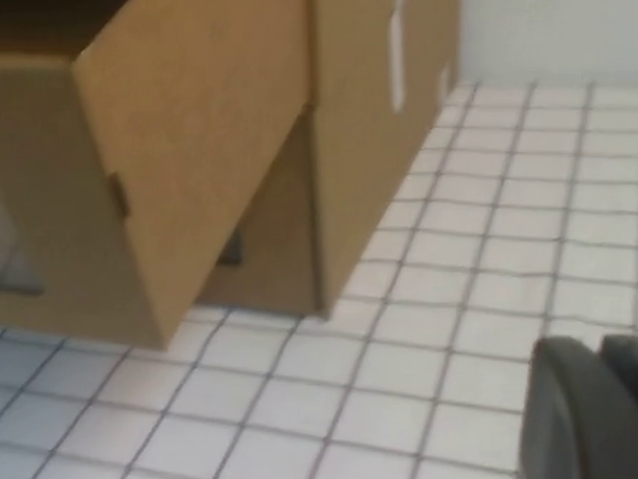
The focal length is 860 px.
Tell me if pixel (3, 84) is beyond 15 in from the camera. Reply YES or NO.
=> NO
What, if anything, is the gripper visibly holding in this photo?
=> Nothing that can be seen.
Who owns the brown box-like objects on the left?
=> The photo cannot tell.
How far does the camera sit from the box at pixel (202, 111)? In inches, please.
=> 12.9 in
how far apart the box at pixel (202, 111) and pixel (579, 145)
In inches, please.
=> 16.5 in
how far away is pixel (579, 145) from the camera in this shot
In inches, please.
=> 26.4 in
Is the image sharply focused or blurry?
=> It is blurry.
